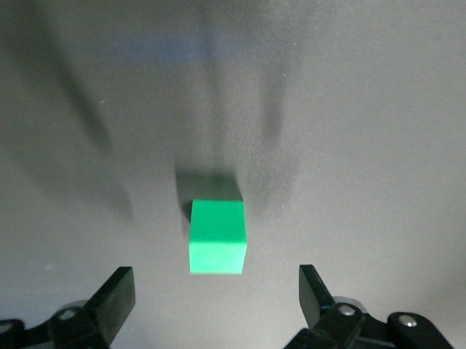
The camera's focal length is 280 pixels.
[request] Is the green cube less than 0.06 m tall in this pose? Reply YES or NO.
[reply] YES
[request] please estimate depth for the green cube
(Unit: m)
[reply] Somewhere near 0.170 m.
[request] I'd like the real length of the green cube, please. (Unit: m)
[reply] 0.048 m, roughly.
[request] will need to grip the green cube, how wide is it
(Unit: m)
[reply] Close to 0.034 m.
